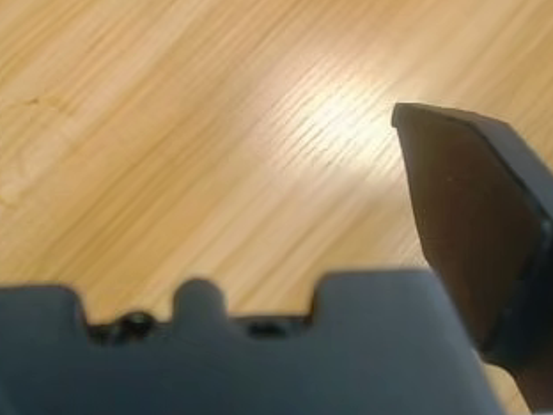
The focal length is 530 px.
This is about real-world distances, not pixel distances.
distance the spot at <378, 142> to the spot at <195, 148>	3.8 inches
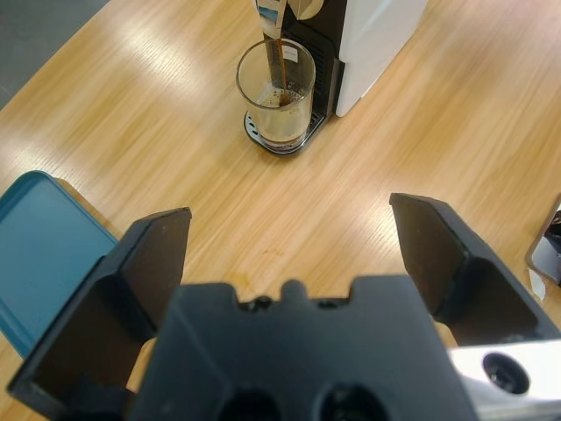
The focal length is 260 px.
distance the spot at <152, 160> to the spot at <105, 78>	6.0 inches
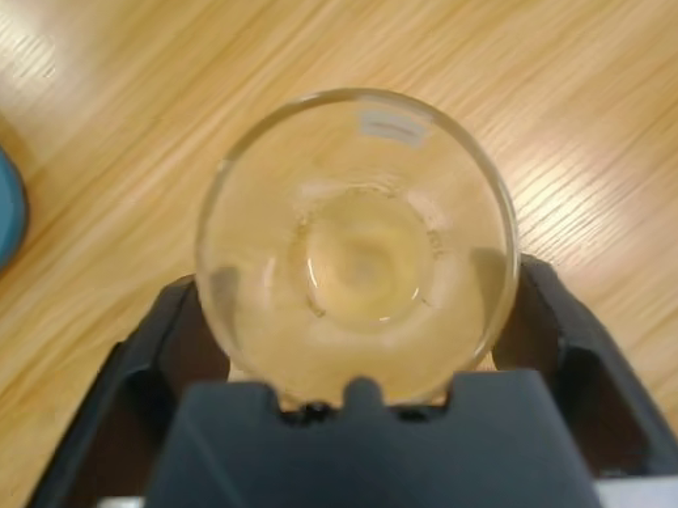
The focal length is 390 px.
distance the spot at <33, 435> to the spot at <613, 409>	9.3 inches
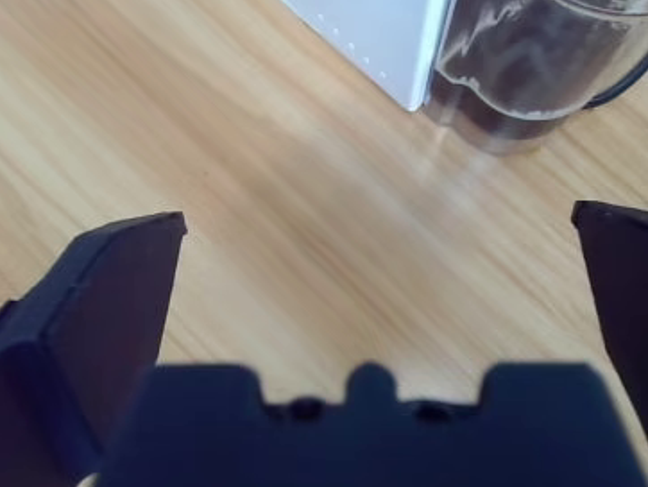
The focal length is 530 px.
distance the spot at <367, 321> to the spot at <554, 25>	6.8 inches
